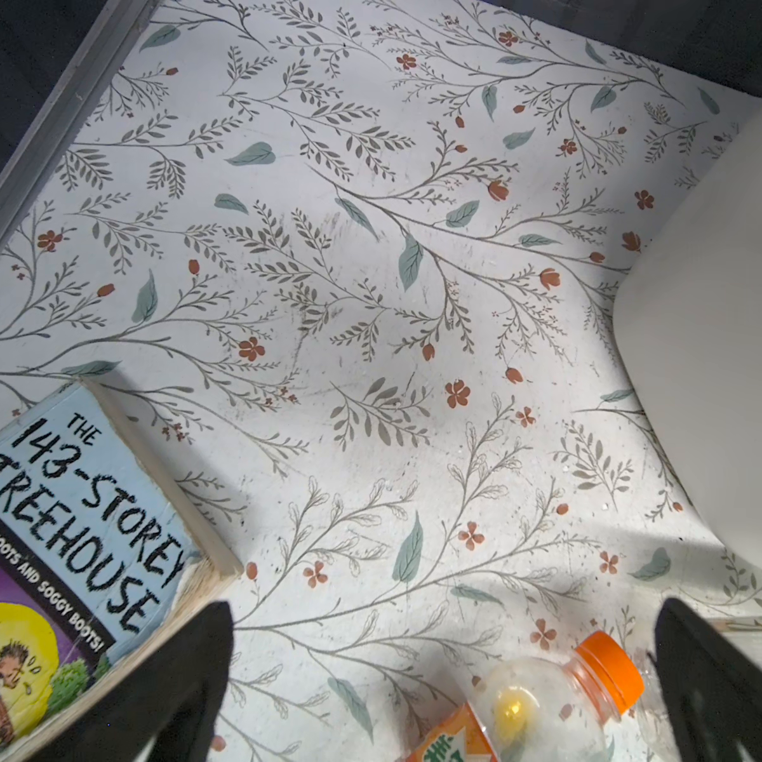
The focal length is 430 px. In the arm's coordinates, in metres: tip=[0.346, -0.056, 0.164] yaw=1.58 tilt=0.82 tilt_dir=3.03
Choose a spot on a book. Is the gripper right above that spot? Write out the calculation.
Book: pixel (11, 588)
Spot straight below the gripper: (401, 579)
Error right in the image ≈ -0.172 m
Error up in the image ≈ 0.001 m
Image right, in the arm's axes = (cos(yaw), sin(yaw)) = (cos(1.58), sin(1.58)) = (-0.009, 1.000)
Image up, in the arm's axes = (-sin(yaw), cos(yaw)) = (-1.000, -0.009)
Move = error right × image right + error up × image up = -0.172 × (-0.009, 1.000) + 0.001 × (-1.000, -0.009) = (0.001, -0.172) m
Target = tip + move = (0.346, -0.056) + (0.001, -0.172) = (0.347, -0.228) m
Distance to move = √(0.001² + (-0.172)²) = 0.172 m
Lined up (within 0.02 m)? 0.172 ≥ 0.02, so no
